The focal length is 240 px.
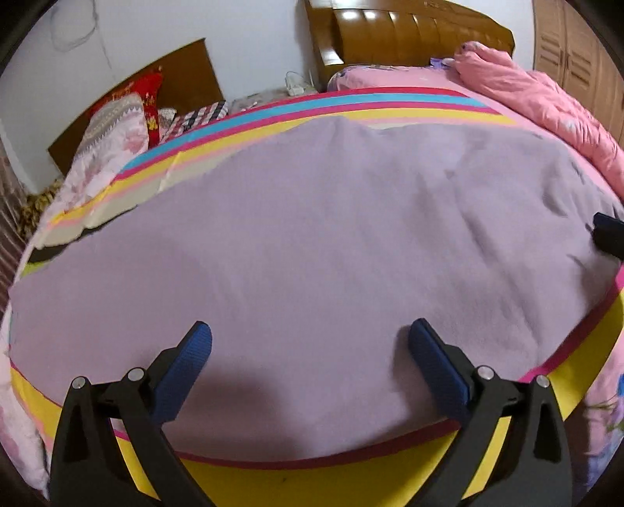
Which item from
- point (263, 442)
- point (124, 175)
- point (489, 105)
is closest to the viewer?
point (263, 442)

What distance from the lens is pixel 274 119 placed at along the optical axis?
1.093 ft

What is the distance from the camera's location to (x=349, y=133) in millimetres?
230

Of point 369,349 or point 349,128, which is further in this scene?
point 349,128

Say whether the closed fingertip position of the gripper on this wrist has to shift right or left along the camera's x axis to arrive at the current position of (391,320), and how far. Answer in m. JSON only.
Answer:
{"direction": "right", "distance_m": 0.042}

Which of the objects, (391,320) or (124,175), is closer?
(391,320)

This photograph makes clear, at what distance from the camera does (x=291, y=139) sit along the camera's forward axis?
0.240 metres

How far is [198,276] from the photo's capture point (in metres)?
0.153

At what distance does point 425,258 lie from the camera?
0.447ft

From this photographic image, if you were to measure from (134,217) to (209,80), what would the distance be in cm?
137.1

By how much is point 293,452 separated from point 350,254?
0.383 feet

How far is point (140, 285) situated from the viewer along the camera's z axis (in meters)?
0.157

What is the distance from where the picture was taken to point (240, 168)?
22.4 cm

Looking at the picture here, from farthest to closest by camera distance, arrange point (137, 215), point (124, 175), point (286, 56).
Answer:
1. point (286, 56)
2. point (124, 175)
3. point (137, 215)

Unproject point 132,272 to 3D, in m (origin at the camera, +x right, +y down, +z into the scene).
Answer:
(-0.154, 0.012, 0.167)

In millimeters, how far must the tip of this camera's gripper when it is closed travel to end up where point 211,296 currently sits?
64

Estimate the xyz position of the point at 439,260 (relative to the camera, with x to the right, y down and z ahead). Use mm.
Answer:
(79, 1, 134)

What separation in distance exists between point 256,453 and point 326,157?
0.233m

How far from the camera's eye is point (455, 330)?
0.352 ft

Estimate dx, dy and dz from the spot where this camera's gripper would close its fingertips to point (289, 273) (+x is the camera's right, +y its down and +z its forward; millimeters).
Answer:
(-12, -26, 15)

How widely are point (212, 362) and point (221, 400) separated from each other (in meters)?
0.023

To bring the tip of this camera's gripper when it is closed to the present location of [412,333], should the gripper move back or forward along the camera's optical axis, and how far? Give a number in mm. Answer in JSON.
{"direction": "back", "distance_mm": 26}

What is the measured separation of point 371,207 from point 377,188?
0.074 ft

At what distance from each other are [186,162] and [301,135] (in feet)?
0.574

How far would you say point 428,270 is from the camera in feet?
0.430

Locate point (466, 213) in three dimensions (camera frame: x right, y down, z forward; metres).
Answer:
(0.115, -0.033, 0.150)

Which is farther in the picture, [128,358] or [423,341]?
[128,358]
